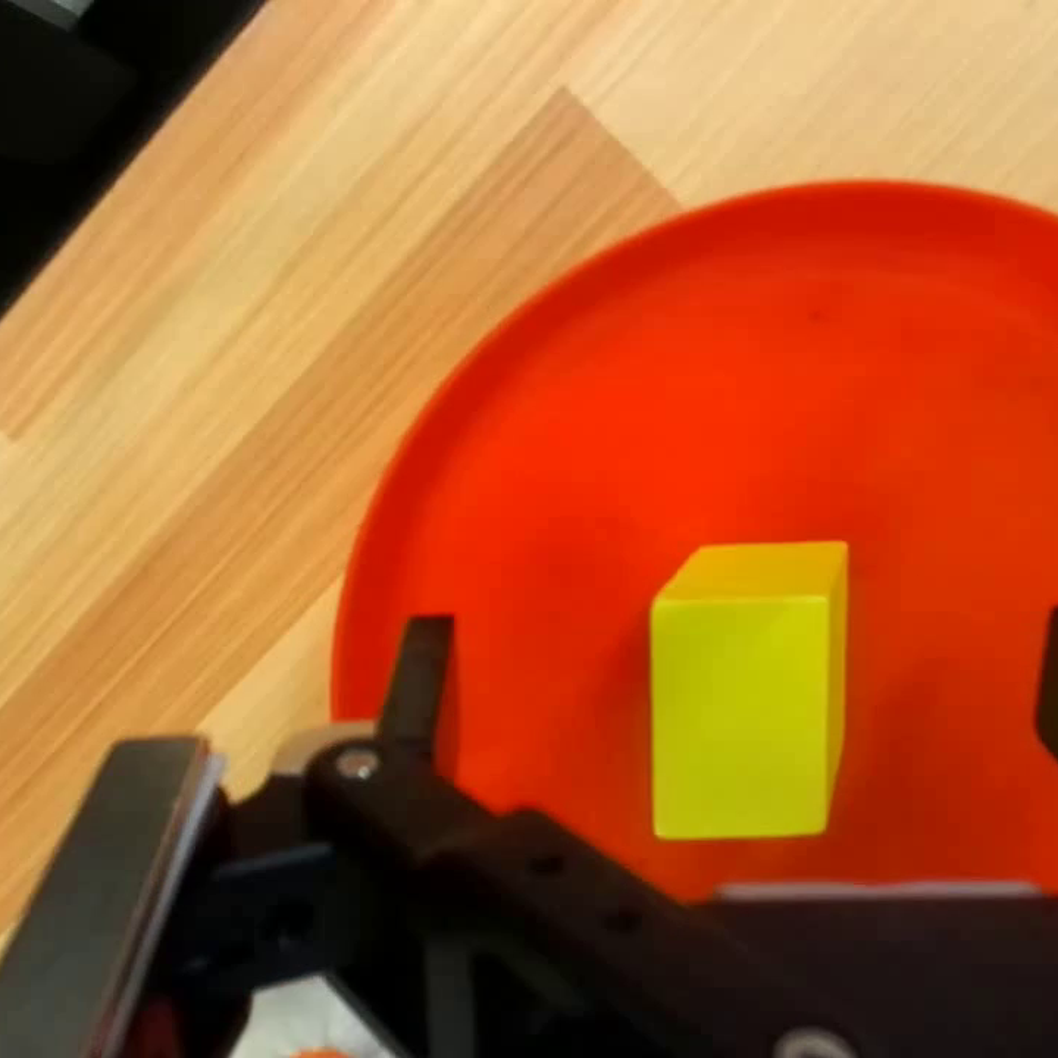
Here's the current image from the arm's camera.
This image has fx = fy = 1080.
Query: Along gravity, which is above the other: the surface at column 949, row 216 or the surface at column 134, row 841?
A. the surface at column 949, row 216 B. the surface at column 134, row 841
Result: B.
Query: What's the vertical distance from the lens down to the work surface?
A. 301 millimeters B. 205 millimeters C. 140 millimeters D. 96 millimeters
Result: B.
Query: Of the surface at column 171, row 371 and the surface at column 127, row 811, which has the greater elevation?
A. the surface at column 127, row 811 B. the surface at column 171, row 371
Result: A.
